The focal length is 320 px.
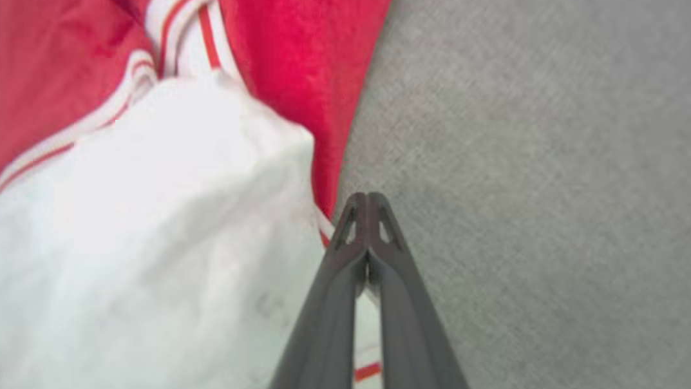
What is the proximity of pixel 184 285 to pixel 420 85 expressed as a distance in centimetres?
11.1

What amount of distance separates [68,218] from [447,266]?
0.425 ft

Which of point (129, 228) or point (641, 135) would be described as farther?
point (641, 135)

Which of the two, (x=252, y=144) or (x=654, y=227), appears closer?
(x=252, y=144)

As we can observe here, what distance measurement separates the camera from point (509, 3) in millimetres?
129

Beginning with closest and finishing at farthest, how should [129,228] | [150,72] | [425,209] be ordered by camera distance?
[129,228], [150,72], [425,209]

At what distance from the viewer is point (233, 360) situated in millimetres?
93

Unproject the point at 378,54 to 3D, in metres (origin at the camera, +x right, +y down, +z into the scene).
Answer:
(0.014, -0.058, 0.128)

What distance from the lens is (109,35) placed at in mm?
107

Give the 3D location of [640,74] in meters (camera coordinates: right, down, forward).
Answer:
(0.135, -0.055, 0.131)

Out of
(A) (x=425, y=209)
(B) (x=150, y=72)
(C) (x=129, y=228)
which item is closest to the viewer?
(C) (x=129, y=228)

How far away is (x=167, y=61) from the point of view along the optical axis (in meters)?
0.107

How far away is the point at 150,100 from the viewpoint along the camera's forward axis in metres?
0.087

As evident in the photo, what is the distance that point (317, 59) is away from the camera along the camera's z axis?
107mm

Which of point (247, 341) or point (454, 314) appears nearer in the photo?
point (247, 341)

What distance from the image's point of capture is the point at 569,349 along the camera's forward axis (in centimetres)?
13.3

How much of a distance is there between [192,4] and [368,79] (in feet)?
0.222

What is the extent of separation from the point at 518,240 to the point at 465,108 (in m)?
0.061

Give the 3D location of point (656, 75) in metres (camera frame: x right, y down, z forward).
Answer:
(0.145, -0.055, 0.131)

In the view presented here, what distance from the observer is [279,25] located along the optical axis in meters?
0.105

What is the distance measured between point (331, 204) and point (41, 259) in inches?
3.50

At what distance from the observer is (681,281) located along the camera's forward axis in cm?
13.3

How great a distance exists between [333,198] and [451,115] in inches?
2.37
